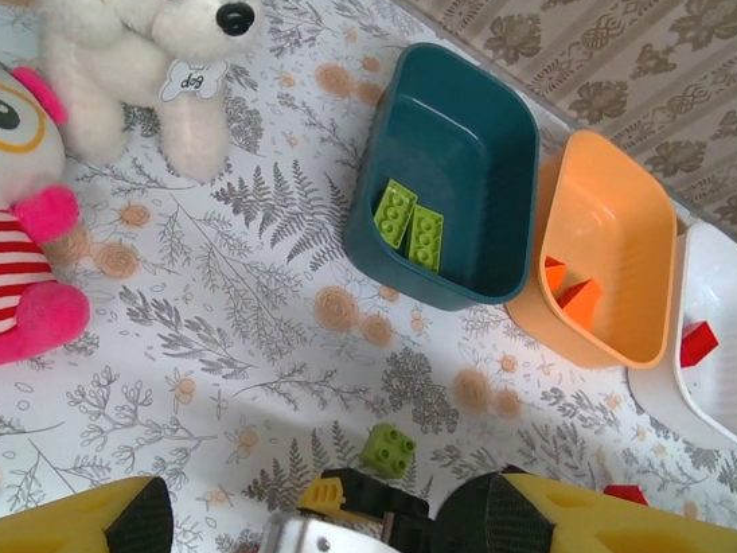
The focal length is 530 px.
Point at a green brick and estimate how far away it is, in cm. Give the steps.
Pixel: (389, 447)
Endpoints: (366, 442), (412, 464)
Size in the image = sqrt((412 - 366)^2 + (464 - 442)^2) = 51 px
Physical size ≈ 4.0 cm
Depth = focal length * physical size / size in the image = 530 * 4.0 / 51 = 41.6 cm
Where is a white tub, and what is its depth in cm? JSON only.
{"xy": [718, 293], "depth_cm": 64.8}
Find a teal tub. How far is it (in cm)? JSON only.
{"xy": [476, 145], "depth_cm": 56.1}
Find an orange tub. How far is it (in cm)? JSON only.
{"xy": [617, 226], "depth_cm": 61.0}
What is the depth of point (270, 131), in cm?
46.8
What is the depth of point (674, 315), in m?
0.52
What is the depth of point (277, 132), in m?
0.47
